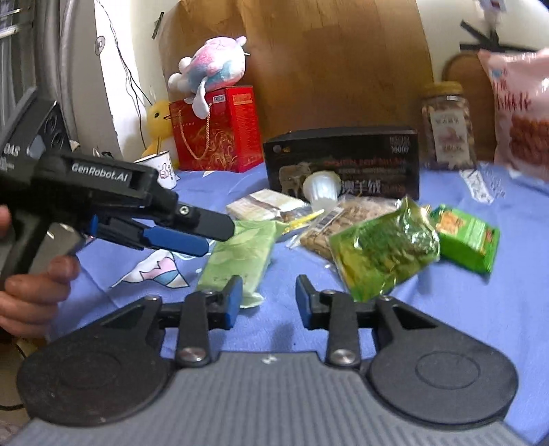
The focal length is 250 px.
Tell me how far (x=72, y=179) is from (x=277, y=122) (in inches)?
22.12

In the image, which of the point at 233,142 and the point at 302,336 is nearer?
the point at 302,336

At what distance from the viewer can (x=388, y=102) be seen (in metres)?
0.45

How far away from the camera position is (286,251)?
0.24 metres

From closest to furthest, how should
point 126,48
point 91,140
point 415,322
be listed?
point 415,322 < point 126,48 < point 91,140

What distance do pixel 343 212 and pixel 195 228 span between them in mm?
150

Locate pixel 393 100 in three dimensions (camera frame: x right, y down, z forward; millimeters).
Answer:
(260, -246, 439)

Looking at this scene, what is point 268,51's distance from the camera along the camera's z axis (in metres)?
0.52

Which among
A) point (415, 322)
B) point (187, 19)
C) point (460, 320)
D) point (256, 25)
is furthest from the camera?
point (187, 19)

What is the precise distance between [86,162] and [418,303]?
0.715ft

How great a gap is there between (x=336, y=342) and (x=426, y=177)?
0.39 metres

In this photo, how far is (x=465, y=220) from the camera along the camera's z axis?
0.601 ft

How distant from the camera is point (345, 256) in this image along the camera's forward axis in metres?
0.20

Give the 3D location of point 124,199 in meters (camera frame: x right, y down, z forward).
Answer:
(-0.071, -0.010, 0.112)

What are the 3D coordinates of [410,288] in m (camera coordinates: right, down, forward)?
(0.102, 0.049, 0.157)

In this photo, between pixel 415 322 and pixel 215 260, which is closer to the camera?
pixel 415 322

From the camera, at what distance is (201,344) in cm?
6.1

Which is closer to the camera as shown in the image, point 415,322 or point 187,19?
point 415,322

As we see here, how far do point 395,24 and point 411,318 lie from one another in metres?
0.54

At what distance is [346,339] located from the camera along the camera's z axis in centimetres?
6.2

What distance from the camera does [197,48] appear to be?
0.59 m

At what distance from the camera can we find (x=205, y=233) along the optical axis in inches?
6.28

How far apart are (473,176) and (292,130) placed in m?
0.42
